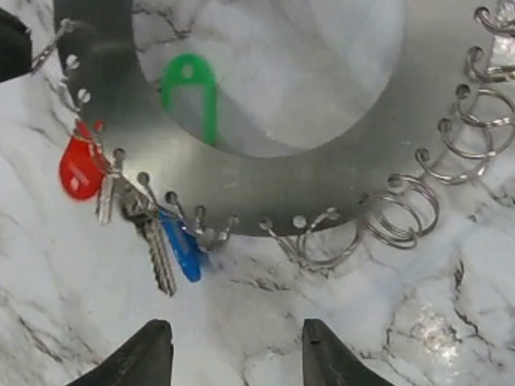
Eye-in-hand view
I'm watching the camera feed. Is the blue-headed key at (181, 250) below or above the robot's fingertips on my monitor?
Above.

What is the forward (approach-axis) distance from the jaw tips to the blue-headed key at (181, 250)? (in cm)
Approx. 6.7 cm.

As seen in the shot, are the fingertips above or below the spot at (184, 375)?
Above.

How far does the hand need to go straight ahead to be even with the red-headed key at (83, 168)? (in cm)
Approx. 10.5 cm.

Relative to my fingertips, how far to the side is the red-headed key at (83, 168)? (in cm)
6.6 cm to the left.

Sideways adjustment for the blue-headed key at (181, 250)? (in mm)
23 mm to the left.

